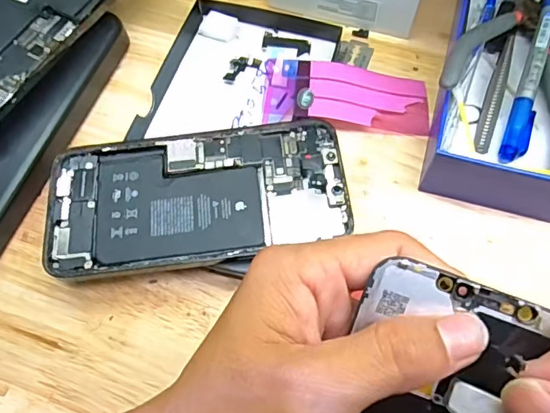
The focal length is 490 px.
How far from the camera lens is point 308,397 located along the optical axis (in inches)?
5.25

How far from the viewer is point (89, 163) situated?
27.5 centimetres

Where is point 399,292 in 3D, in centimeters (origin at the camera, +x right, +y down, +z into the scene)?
(4.3, 2.9, 16.8)

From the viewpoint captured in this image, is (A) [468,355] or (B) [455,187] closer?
(A) [468,355]

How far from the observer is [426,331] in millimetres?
148

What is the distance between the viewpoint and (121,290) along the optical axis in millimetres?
267

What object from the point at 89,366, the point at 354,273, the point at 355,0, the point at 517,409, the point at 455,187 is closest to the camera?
the point at 517,409

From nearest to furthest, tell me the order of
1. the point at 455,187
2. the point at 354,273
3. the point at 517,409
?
the point at 517,409 < the point at 354,273 < the point at 455,187

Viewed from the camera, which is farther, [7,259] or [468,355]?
[7,259]

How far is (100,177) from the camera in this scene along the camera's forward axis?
27.3 cm

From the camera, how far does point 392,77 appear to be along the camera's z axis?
1.014ft

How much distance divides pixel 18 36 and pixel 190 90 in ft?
0.345

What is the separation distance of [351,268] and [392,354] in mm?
37

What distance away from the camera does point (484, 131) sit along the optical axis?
294mm

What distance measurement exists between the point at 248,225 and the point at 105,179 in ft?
0.281

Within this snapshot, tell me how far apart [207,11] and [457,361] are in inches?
11.01

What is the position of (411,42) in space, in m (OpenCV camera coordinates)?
(0.092, -0.110, 0.329)

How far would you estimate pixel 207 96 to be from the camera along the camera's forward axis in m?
0.316

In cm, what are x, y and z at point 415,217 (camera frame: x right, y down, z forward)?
(8.0, 0.6, 27.9)

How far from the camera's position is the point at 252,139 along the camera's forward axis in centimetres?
27.7

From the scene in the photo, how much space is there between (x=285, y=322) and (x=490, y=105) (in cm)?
21.6

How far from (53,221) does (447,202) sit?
0.219 metres

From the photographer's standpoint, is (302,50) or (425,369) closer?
(425,369)
